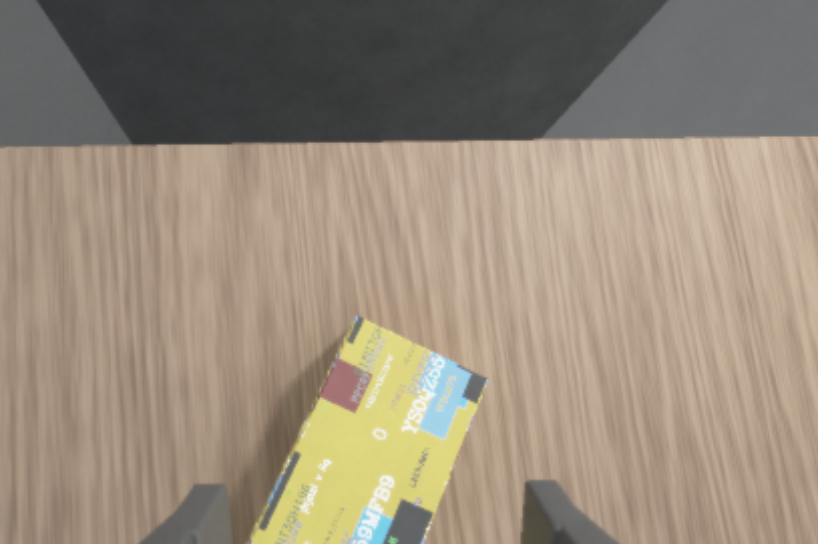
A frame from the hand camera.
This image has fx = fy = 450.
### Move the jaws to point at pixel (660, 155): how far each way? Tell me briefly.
That's 18.8 centimeters to the right and 10.9 centimeters up.

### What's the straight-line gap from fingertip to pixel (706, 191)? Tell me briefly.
I'd put it at 32.6 centimeters.

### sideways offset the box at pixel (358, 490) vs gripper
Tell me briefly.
My estimate is 0.8 centimeters to the left.

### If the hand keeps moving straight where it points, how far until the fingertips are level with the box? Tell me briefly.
It's 9.5 centimeters.

